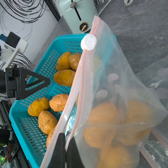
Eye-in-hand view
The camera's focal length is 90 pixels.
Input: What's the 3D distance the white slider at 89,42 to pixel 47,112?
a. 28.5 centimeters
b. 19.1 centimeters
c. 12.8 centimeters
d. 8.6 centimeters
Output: a
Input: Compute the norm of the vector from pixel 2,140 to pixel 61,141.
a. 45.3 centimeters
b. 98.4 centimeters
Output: a
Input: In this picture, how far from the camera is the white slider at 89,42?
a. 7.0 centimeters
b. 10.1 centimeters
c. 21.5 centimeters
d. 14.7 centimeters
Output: b
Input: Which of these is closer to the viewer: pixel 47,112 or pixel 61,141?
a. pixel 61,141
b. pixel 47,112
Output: a
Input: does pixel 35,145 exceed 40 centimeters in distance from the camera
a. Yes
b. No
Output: b
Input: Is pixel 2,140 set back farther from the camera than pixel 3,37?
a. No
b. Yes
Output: b
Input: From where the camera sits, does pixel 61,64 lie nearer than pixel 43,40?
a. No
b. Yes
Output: b
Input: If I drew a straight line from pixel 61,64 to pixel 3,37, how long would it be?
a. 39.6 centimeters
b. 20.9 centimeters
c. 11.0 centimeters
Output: b
